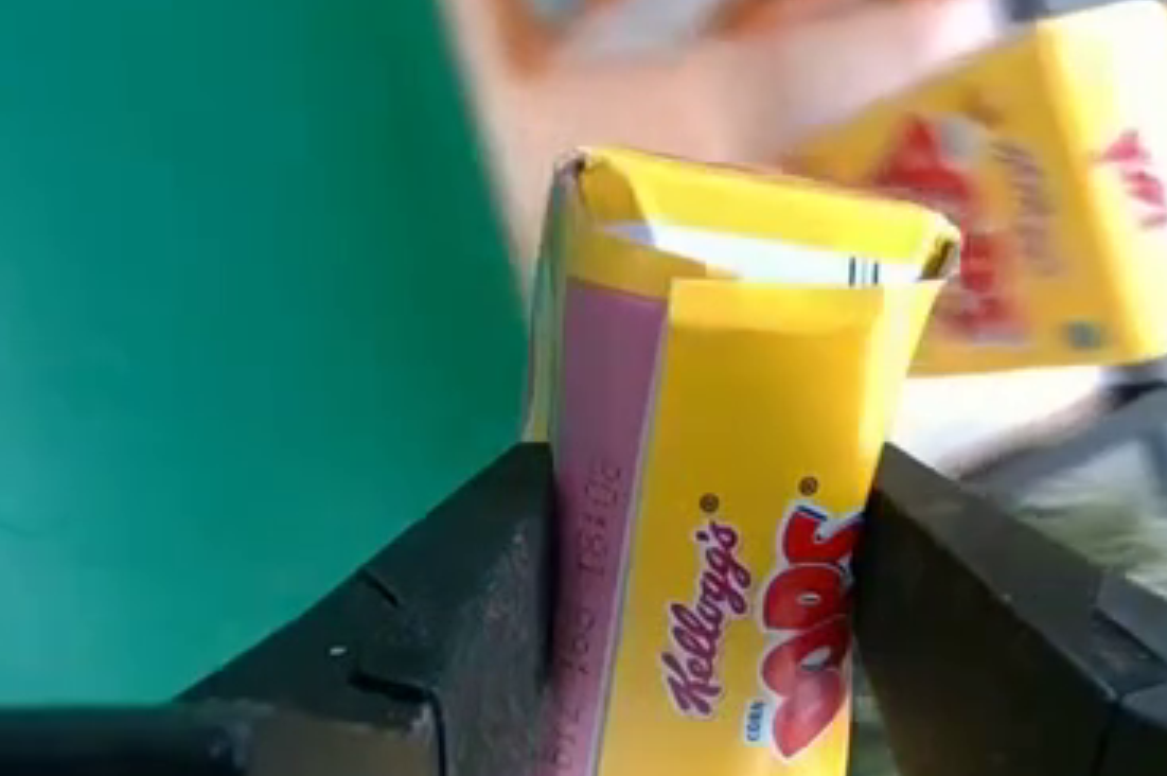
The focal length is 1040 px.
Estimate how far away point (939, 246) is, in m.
0.100
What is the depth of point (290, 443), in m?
0.410
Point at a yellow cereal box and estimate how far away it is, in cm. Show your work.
Pixel: (1050, 141)
Endpoints: (973, 60), (1110, 364)
Size in the image = √((1110 - 973)² + (364 - 60)²) = 333 px
Real size ≈ 7.6 cm
Depth = focal length × real size / size in the image = 1040 × 7.6 / 333 = 23.7 cm
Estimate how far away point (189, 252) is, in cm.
40.4
